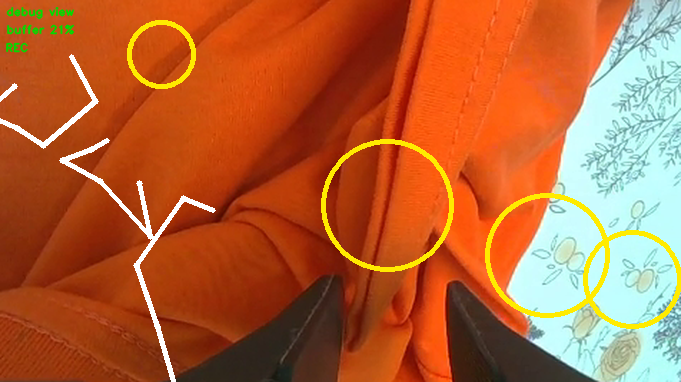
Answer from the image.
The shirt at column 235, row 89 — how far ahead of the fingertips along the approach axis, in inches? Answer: ~1.5 in.
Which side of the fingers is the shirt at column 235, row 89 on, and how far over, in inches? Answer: Left 1.6 in.
